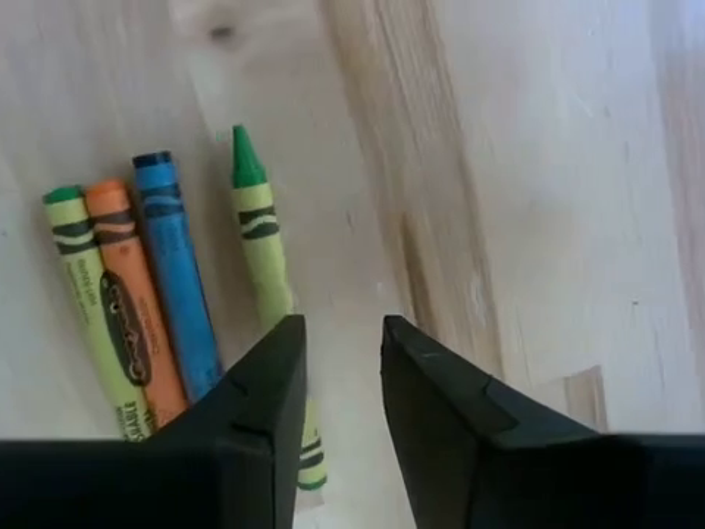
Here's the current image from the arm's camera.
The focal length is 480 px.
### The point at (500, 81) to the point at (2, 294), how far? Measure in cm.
~12.7 cm

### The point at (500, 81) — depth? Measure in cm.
~11.7 cm

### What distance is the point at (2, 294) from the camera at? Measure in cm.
~10.1 cm

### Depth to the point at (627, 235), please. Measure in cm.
~13.4 cm

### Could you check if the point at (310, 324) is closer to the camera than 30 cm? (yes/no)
yes

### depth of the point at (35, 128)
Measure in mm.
~95 mm

